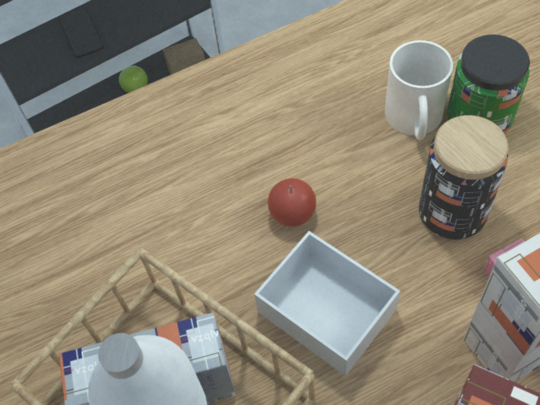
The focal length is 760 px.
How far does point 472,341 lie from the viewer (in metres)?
0.842

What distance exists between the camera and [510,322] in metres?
0.728

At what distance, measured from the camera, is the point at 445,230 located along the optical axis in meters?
0.912

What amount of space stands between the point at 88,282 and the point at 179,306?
0.123 metres

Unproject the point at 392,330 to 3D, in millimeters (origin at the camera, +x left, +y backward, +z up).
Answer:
(-142, -875, -148)

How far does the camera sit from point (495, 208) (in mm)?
950

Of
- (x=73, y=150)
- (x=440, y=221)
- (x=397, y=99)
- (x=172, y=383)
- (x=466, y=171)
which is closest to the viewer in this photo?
(x=172, y=383)

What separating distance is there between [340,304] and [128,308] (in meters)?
0.251

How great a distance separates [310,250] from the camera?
3.026 feet

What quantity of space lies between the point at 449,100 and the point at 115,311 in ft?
1.687

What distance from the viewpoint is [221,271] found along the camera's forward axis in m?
0.929

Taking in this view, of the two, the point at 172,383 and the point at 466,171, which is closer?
the point at 172,383

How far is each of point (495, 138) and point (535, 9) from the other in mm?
394

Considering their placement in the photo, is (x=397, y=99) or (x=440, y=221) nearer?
(x=440, y=221)

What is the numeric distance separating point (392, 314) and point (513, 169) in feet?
0.861

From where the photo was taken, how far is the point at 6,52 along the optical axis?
1.964 meters

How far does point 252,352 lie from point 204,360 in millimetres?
107

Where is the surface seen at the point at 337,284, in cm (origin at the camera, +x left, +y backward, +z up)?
(-8.1, -90.7, -9.8)

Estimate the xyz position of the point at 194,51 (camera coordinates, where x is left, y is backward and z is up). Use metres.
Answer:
(0.220, -2.191, 0.438)

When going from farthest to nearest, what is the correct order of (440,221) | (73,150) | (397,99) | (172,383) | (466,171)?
(73,150)
(397,99)
(440,221)
(466,171)
(172,383)

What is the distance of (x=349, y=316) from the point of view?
0.884 meters

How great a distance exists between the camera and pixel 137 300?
0.904m
